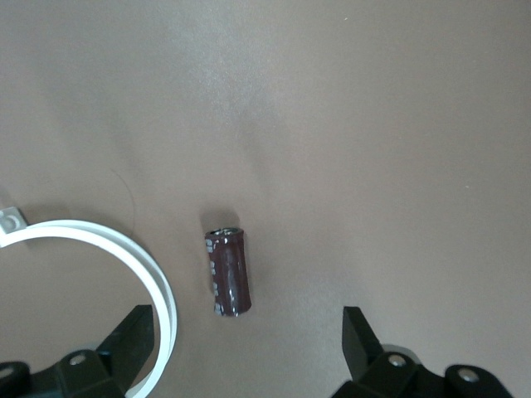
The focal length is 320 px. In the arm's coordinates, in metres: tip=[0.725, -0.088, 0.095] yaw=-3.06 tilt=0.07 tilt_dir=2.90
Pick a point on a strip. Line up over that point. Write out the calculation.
Strip: at (124, 257)
Going straight down, the gripper lands at: (247, 273)
Offset right in the picture ≈ -0.089 m
Offset up in the picture ≈ 0.017 m
Picture right, in the arm's axes = (cos(yaw), sin(yaw)) = (cos(-3.06), sin(-3.06)) = (-0.997, -0.082)
Picture up, in the arm's axes = (-sin(yaw), cos(yaw)) = (0.082, -0.997)
Move = offset right · picture right + offset up · picture up = -0.089 · (-0.997, -0.082) + 0.017 · (0.082, -0.997) = (0.090, -0.010) m
New position = tip + move = (0.725, -0.088) + (0.090, -0.010) = (0.815, -0.098) m
Distance to move = √(0.090² + (-0.010)²) = 0.091 m
Lined up already (within 0.02 m)? 0.091 ≥ 0.02, so no
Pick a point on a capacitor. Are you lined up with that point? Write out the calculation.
Capacitor: at (228, 273)
Going straight down, the gripper lands at: (247, 273)
Offset right in the picture ≈ -0.014 m
Offset up in the picture ≈ 0.003 m
Picture right, in the arm's axes = (cos(yaw), sin(yaw)) = (cos(-3.06), sin(-3.06)) = (-0.997, -0.082)
Picture up, in the arm's axes = (-sin(yaw), cos(yaw)) = (0.082, -0.997)
Move = offset right · picture right + offset up · picture up = -0.014 · (-0.997, -0.082) + 0.003 · (0.082, -0.997) = (0.014, -0.002) m
New position = tip + move = (0.725, -0.088) + (0.014, -0.002) = (0.739, -0.090) m
Distance to move = √(0.014² + (-0.002)²) = 0.014 m
Lined up (within 0.02 m)? 0.014 < 0.02, so yes
